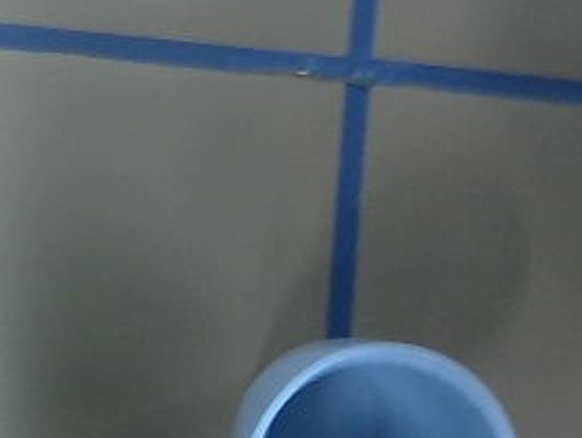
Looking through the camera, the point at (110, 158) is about 38.2cm away.
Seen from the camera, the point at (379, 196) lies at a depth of 40.1cm.
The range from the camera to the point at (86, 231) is 38.0cm.
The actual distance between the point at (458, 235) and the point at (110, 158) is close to 14.0cm.
